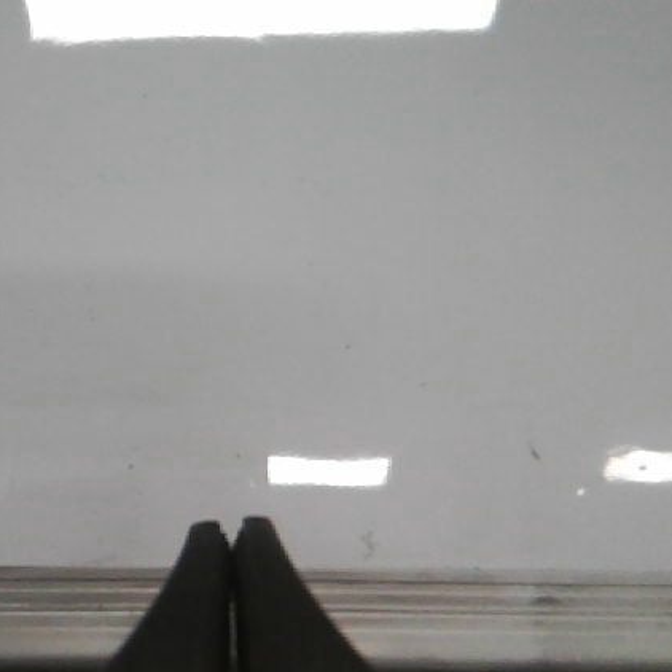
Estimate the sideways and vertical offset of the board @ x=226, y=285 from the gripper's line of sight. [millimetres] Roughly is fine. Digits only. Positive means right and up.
[-1, 28]

